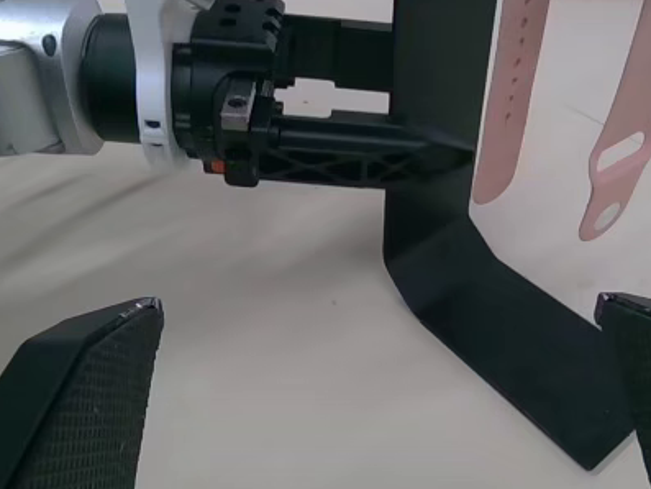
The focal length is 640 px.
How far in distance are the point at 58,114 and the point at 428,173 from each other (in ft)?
0.457

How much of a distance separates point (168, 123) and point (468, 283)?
14.8 centimetres

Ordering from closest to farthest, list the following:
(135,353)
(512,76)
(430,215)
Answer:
1. (135,353)
2. (512,76)
3. (430,215)

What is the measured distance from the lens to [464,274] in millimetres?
292

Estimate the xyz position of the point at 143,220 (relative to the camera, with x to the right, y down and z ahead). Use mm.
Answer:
(-95, -12, 335)

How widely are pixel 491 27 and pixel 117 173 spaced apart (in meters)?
0.239

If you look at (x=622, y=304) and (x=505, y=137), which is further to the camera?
(x=505, y=137)

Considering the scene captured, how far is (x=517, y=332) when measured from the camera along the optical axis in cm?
27.0

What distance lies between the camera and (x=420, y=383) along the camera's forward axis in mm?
260

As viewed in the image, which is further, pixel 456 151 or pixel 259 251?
pixel 259 251

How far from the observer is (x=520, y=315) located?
27.6 cm

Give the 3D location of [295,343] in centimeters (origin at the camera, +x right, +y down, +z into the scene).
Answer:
(-1.3, 4.3, 27.6)

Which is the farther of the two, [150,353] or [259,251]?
[259,251]

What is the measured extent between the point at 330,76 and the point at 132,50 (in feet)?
0.266

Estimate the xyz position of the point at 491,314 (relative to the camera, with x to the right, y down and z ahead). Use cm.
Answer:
(7.1, 3.0, 27.7)

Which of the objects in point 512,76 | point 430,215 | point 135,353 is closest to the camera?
point 135,353

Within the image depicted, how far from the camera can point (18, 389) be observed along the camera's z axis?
67 mm

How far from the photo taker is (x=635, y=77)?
19.5 cm

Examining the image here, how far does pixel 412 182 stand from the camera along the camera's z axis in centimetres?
24.6

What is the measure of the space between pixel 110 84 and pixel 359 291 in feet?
0.453

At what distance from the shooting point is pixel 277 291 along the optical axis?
0.298 metres

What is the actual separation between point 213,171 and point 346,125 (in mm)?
52

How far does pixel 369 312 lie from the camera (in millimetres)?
286
